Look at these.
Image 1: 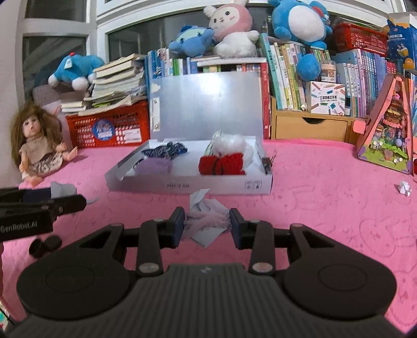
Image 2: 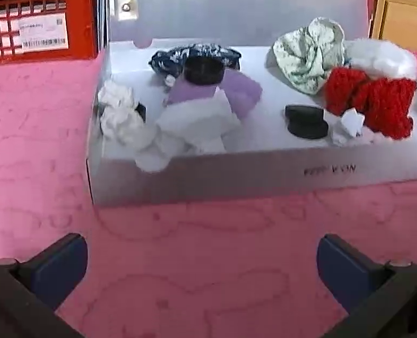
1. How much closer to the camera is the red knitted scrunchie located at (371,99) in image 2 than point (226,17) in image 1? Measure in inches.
7.7 inches
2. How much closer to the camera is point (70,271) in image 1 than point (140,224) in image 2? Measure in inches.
7.1 inches
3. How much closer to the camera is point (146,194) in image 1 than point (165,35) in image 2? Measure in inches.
3.5 inches
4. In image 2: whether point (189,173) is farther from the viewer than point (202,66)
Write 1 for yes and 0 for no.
0
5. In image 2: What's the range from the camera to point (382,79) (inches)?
12.1 inches
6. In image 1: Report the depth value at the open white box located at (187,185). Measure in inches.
12.2 inches
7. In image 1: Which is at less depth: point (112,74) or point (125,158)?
Point (125,158)
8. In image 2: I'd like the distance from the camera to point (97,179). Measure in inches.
8.8 inches
